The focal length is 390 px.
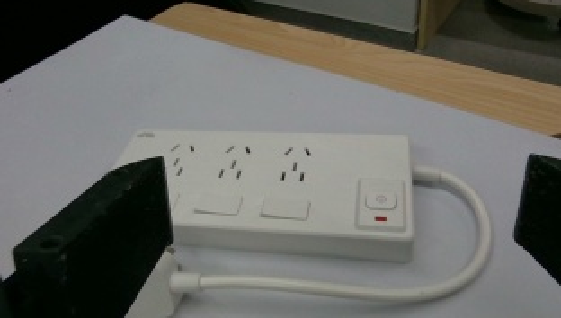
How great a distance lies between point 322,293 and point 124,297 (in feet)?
0.48

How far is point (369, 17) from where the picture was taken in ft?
4.84

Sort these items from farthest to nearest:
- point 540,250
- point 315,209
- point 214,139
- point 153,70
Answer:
point 153,70 > point 214,139 > point 315,209 > point 540,250

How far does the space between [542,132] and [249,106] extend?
25.4 centimetres

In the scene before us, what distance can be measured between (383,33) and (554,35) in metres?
0.64

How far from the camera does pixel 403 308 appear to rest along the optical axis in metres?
0.21

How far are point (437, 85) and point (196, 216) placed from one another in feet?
0.86

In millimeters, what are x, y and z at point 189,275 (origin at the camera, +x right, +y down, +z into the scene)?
(-50, 64, 222)

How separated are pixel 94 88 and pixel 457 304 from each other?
39.9cm

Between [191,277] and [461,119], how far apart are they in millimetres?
234

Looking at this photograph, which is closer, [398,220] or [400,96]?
[398,220]

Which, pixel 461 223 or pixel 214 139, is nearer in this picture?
pixel 461 223

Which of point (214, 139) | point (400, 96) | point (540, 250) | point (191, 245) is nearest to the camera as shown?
point (540, 250)

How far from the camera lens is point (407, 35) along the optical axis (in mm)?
1434

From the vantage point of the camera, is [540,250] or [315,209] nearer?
[540,250]

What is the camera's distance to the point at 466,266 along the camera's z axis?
0.22 metres

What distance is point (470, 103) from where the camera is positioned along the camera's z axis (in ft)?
1.14

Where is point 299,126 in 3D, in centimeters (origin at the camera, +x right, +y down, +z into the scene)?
(1.7, -2.8, 33.3)

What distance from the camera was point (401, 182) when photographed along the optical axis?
0.24 meters

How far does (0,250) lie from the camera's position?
0.959 ft

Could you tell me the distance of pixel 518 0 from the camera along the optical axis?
1430 millimetres

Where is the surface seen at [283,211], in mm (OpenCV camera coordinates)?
(2, 32, 241)

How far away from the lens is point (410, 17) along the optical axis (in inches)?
54.40
